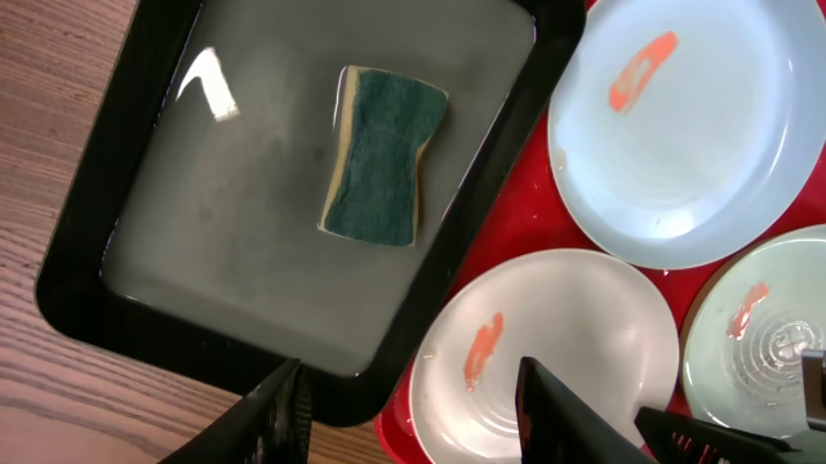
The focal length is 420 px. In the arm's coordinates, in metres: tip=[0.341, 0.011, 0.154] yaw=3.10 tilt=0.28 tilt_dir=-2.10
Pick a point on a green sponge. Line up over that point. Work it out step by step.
Green sponge: at (394, 107)
Spot straight below the gripper: (378, 243)
Gap right in the image ≈ 0.008 m
Gap up in the image ≈ 0.071 m
Image right, in the arm's axes = (cos(yaw), sin(yaw)) = (cos(3.10), sin(3.10)) = (-0.999, 0.042)
Image up, in the arm's axes = (-sin(yaw), cos(yaw)) = (-0.042, -0.999)
Move = gap right × image right + gap up × image up = 0.008 × (-0.999, 0.042) + 0.071 × (-0.042, -0.999) = (-0.011, -0.071) m
New position = tip + move = (0.341, 0.011) + (-0.011, -0.071) = (0.330, -0.060) m
Length of the move = √((-0.011)² + (-0.071)²) = 0.072 m
Lined up before moving (within 0.02 m)? 0.072 ≥ 0.02, so no
